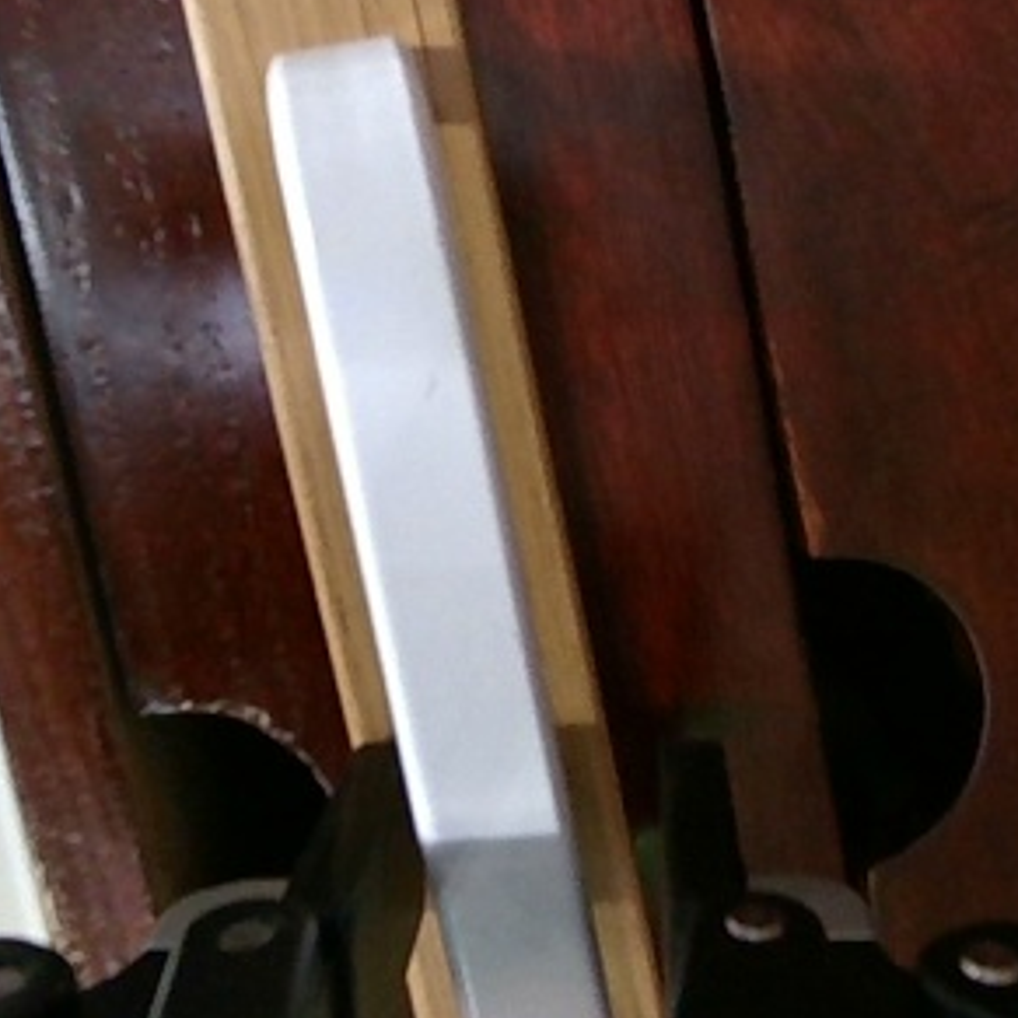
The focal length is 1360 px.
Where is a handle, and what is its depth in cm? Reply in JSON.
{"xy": [411, 439], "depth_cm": 12.6}
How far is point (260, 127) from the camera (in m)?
0.146
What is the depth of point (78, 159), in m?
0.148
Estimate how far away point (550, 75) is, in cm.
15.3
